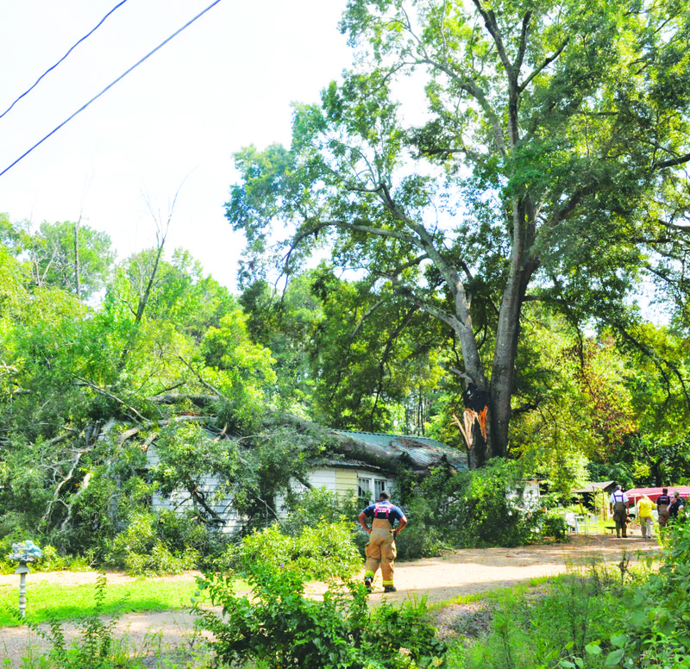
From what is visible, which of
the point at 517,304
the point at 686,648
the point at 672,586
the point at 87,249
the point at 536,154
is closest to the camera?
the point at 686,648

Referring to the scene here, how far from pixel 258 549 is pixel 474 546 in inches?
344

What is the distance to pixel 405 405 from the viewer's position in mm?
48562

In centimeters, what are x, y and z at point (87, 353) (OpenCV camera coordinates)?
(-769, 55, 1967)

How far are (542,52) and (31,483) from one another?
63.2 ft

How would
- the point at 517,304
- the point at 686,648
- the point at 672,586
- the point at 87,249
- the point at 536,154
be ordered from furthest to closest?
the point at 87,249 > the point at 517,304 > the point at 536,154 > the point at 672,586 > the point at 686,648

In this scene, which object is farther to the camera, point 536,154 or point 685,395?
point 685,395

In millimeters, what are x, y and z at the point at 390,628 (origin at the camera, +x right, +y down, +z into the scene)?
(378, 2456, 5488)

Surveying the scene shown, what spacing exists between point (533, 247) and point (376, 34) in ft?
33.5

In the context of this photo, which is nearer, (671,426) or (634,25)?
(634,25)

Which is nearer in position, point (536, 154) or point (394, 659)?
point (394, 659)

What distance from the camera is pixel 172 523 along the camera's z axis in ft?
45.9

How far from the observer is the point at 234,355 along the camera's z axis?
36.8 m

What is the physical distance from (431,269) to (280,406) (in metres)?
10.8

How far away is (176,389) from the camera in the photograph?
64.8 feet

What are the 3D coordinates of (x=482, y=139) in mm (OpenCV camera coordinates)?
(5146, -7308, 24625)

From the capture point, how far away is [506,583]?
37.2 ft

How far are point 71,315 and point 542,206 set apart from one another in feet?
62.7

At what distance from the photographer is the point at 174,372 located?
2300 cm

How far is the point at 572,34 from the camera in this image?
1844cm

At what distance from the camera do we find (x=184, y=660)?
6.31m

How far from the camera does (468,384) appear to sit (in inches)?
899

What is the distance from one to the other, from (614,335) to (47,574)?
61.4 ft
